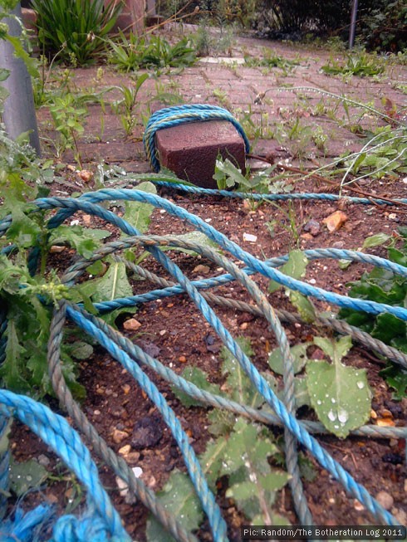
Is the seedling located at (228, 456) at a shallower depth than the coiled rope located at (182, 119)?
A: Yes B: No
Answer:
A
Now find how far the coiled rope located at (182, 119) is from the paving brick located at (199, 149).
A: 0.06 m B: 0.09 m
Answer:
A
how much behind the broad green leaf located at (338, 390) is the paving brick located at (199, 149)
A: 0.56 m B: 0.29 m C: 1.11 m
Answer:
B
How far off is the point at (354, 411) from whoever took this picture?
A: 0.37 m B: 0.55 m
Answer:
B
